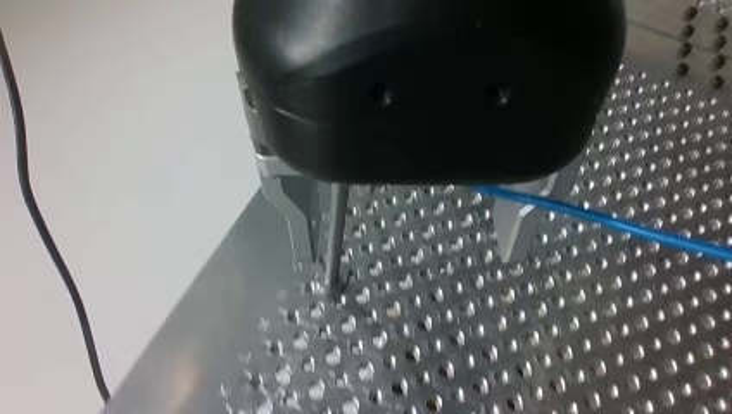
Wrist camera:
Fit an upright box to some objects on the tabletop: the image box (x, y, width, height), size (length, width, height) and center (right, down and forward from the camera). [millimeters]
1. metal rod: [326, 185, 23, 110]; [13, 8, 97]; [-14, 21, 273] mm

